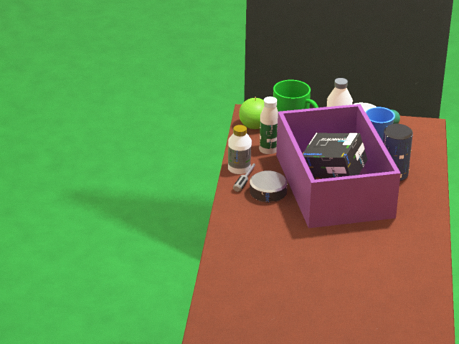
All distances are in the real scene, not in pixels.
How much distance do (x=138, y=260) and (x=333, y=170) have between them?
53.74 inches

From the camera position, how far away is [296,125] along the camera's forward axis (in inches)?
119.87

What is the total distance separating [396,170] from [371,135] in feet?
0.54

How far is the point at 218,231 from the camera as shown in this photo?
111.58 inches

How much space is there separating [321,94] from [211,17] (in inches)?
77.36

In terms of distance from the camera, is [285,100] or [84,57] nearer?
[285,100]

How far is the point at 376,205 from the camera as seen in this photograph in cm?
285.2

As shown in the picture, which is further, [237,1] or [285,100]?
[237,1]

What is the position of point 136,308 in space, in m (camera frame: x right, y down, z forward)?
(-0.279, 0.411, 3.914)

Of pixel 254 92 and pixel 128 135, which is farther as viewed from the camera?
pixel 128 135

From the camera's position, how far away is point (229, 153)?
3008mm

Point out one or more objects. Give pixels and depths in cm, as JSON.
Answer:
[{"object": "box", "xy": [336, 155], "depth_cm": 286.0}, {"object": "can", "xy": [399, 146], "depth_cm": 294.6}]

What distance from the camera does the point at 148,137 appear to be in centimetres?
472.2

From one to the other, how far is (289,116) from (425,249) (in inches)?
18.62

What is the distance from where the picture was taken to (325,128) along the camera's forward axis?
3.07 metres

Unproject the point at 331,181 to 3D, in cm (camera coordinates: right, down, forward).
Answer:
(21.9, 2.1, 279.1)

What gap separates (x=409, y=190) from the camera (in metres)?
2.98

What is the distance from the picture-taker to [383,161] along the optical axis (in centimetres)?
289.9
